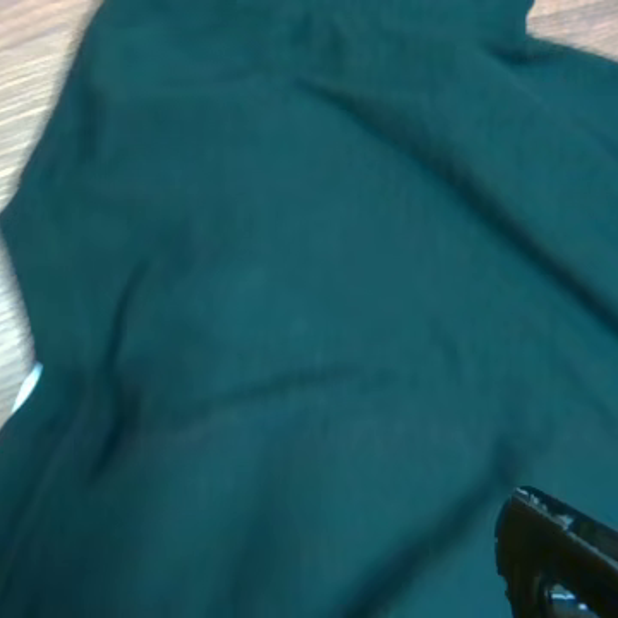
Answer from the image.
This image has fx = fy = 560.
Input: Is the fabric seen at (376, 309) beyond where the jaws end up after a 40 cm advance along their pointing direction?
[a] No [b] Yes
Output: a
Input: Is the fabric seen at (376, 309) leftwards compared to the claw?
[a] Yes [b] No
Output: b
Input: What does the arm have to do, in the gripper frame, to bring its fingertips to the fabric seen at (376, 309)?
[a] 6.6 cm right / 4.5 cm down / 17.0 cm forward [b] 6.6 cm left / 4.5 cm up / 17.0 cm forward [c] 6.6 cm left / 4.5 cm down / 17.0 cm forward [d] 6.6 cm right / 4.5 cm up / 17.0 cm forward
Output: a
